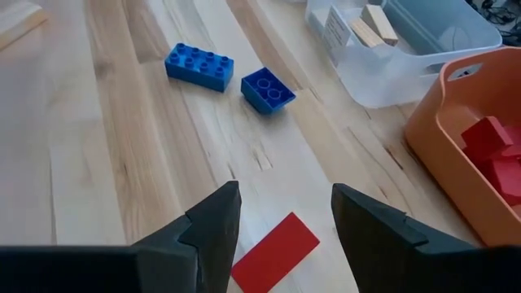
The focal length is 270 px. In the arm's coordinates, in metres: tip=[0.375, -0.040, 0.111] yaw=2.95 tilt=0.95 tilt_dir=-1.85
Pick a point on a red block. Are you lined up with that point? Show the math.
Red block: at (278, 253)
Where the gripper would land, going straight down: (262, 251)
Error right in the image ~ 0.012 m
Error up in the image ~ -0.002 m
Image right, in the arm's axes = (cos(yaw), sin(yaw)) = (cos(2.95), sin(2.95)) = (-0.982, 0.190)
Image up, in the arm's axes = (-sin(yaw), cos(yaw)) = (-0.190, -0.982)
Move = error right * image right + error up * image up = 0.012 * (-0.982, 0.190) + (-0.002) * (-0.190, -0.982) = (-0.011, 0.004) m
Goal = tip + move = (0.375, -0.040) + (-0.011, 0.004) = (0.364, -0.036) m
Distance to move = sqrt((-0.011)**2 + 0.004**2) = 0.012 m
Lined up (within 0.02 m)? 0.012 < 0.02, so yes
